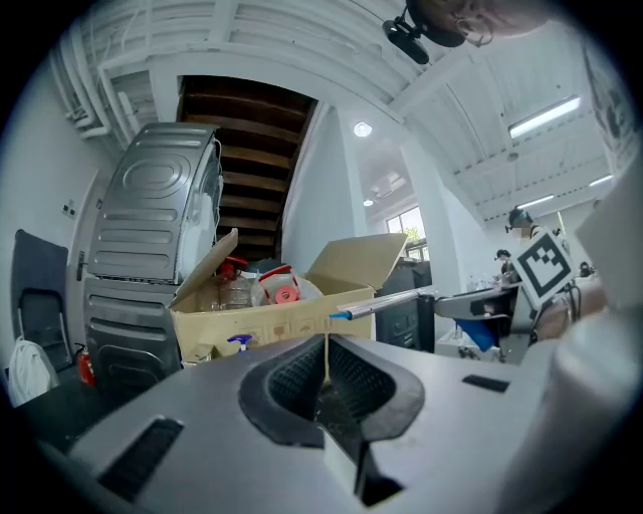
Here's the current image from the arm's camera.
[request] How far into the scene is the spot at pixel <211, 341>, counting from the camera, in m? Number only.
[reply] 0.250
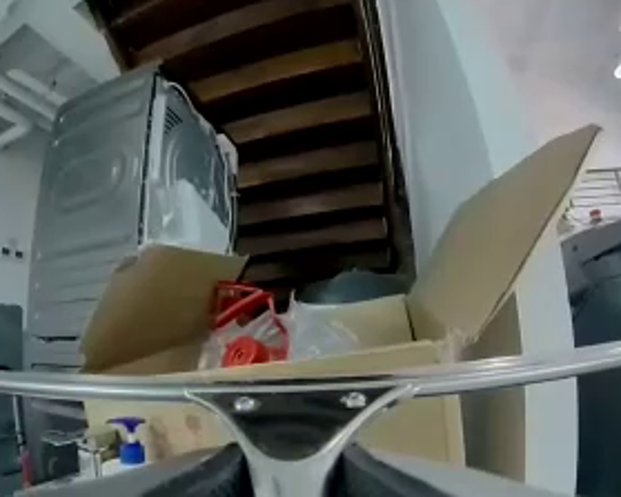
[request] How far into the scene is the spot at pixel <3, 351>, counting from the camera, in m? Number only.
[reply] 1.548
